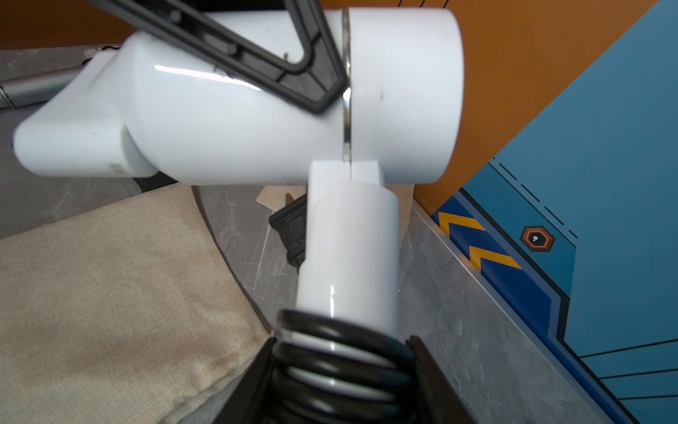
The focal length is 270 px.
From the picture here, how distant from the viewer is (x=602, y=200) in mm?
360

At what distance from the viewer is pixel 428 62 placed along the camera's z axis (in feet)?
0.265

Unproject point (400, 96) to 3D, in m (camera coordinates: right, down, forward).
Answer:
(0.019, -0.033, 0.081)

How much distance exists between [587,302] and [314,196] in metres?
0.537

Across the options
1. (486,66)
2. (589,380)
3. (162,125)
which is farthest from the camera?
(589,380)

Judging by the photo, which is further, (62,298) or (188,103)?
(62,298)

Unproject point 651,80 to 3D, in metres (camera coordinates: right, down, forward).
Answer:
(0.346, -0.135, 0.286)

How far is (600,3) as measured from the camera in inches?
11.33

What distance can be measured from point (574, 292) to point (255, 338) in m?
0.483

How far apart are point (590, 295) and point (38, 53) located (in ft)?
3.057

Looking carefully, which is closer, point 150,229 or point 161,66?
point 161,66

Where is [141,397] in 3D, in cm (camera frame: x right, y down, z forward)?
(-18.6, 16.3, 27.0)

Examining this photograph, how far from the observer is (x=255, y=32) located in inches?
3.15

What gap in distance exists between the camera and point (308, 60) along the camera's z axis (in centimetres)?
7.7

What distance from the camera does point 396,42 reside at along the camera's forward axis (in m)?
0.081

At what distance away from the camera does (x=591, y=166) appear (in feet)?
1.161

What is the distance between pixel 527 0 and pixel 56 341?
2.074 ft

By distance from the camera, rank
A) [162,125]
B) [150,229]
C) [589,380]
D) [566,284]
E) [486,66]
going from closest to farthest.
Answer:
[162,125] < [150,229] < [486,66] < [566,284] < [589,380]

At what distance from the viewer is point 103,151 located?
96mm

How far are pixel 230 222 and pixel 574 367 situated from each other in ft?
2.024

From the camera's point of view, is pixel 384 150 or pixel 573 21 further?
pixel 573 21

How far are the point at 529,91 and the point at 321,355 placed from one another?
44.4cm

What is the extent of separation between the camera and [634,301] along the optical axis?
382 millimetres
